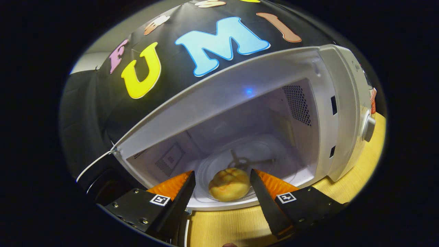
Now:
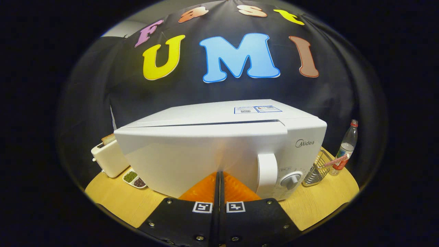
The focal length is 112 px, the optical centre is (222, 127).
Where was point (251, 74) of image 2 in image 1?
[243, 52]
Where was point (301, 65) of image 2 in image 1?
[282, 33]
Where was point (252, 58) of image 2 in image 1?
[236, 37]
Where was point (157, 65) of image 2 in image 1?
[140, 80]
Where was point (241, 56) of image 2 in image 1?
[224, 39]
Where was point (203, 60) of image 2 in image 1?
[186, 57]
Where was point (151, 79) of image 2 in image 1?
[139, 96]
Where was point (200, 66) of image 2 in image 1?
[185, 63]
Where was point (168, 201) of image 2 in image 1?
on the gripper
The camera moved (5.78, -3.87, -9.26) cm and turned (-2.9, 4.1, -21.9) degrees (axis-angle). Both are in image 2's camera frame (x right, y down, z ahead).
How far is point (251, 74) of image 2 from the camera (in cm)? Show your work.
Same point in image 1: (243, 52)
Lens distortion: too large to triangulate
Estimated depth: about 43.2 cm
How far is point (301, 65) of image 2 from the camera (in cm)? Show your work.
Same point in image 1: (282, 33)
Lens distortion: too large to triangulate
Estimated depth: about 35.8 cm
